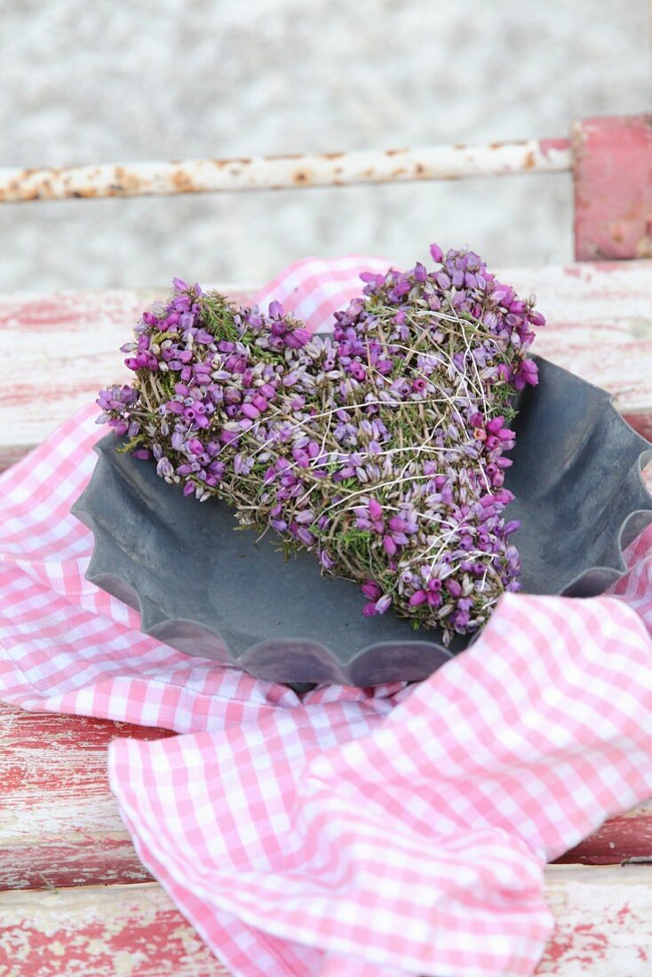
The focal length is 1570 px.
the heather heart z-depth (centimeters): 58.7
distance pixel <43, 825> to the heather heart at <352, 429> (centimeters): 18.6
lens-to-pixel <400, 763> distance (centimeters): 53.6
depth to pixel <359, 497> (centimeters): 57.4
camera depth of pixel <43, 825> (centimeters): 57.8
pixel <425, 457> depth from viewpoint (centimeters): 58.4
